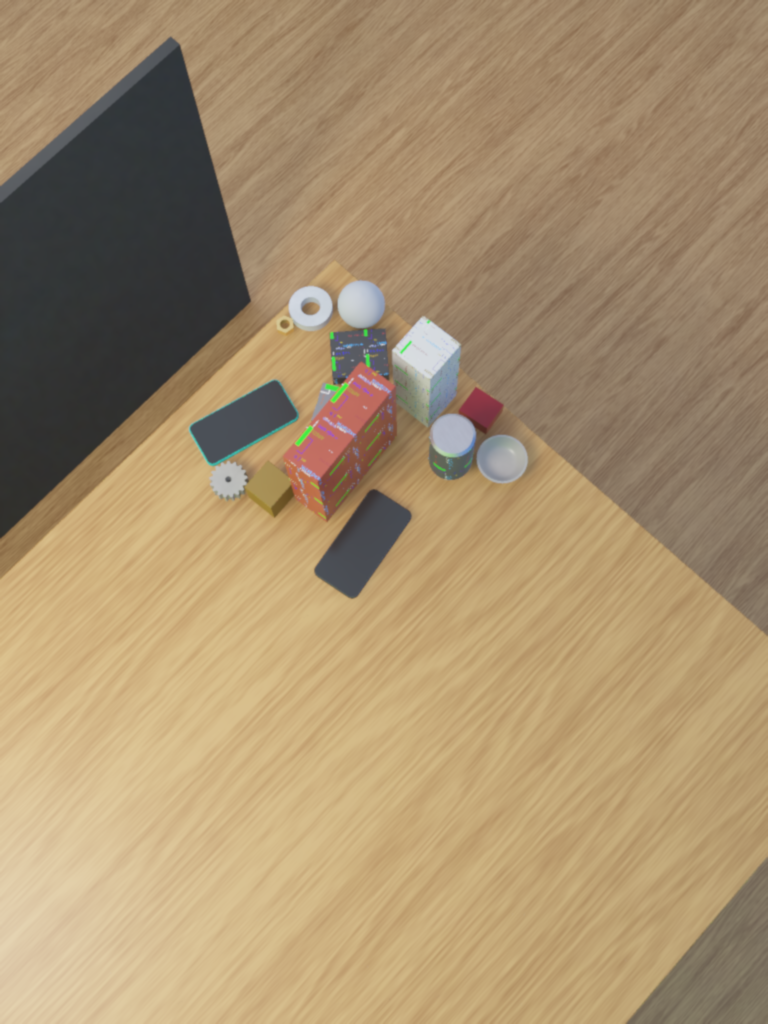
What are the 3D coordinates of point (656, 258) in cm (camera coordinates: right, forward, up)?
(58.0, 274.3, 54.0)

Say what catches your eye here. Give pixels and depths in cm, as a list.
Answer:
- gear [226, 486]: 194.1 cm
- ball [361, 304]: 196.6 cm

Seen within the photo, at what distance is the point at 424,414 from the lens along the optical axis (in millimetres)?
1940

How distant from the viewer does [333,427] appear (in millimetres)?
1763

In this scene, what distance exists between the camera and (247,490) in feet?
6.27

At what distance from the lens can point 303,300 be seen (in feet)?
6.65

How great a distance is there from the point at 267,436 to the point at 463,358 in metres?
0.81

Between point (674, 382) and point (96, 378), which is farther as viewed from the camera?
point (674, 382)

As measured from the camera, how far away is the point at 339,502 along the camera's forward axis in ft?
6.34

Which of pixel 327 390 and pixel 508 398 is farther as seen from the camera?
pixel 508 398

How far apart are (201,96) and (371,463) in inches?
51.58

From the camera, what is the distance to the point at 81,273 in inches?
83.46

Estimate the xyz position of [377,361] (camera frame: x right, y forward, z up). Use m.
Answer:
(-0.010, 1.986, 0.232)

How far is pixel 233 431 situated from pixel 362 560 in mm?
285

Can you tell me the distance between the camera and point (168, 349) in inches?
101.72

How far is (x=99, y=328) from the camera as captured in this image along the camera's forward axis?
2300 millimetres

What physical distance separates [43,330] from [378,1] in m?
1.28

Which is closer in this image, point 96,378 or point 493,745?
point 493,745
